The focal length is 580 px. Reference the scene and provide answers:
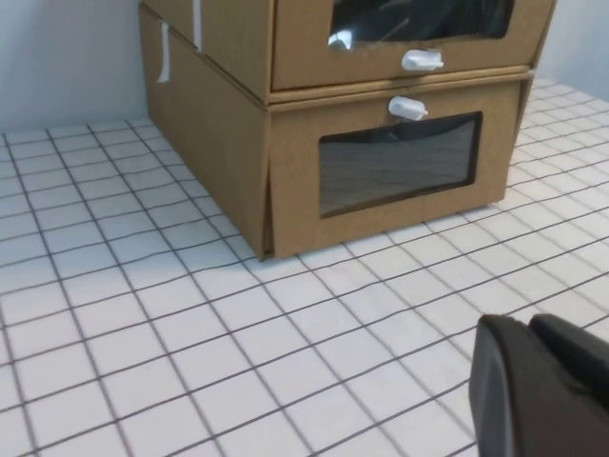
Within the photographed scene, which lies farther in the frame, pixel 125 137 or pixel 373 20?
pixel 125 137

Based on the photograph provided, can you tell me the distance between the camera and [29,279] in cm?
47.9

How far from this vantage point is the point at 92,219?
0.559 metres

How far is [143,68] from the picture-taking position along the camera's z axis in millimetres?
724

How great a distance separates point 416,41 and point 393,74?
0.107 ft

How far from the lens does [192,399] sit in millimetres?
383

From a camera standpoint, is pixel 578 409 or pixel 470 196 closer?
pixel 578 409

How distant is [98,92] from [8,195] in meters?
0.198

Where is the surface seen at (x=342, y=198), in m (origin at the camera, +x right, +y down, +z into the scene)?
(0.032, -0.032, 0.518)

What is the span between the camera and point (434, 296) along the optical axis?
48.3cm

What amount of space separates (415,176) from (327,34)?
0.590 feet

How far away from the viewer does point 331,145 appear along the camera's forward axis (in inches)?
18.90

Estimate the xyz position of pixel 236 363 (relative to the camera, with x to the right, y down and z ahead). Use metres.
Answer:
(-0.050, 0.092, 0.411)

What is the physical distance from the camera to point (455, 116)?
52.8cm

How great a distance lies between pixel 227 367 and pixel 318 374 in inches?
2.50

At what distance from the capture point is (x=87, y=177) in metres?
0.626

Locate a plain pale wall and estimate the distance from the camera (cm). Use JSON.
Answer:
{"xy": [66, 56], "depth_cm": 69.0}

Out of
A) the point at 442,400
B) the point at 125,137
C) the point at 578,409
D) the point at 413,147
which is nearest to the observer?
the point at 578,409
